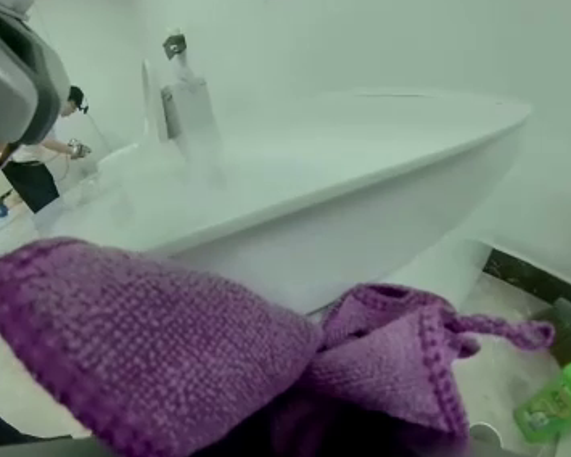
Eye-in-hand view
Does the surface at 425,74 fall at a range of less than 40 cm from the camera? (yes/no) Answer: No.
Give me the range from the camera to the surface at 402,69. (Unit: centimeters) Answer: 66.2 cm.
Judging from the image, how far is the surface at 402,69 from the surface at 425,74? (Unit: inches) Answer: 2.9 in.
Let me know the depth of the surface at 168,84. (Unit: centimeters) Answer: 94.7 cm.
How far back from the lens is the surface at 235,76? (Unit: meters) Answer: 1.273 m.
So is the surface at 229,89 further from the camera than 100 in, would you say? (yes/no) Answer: No.
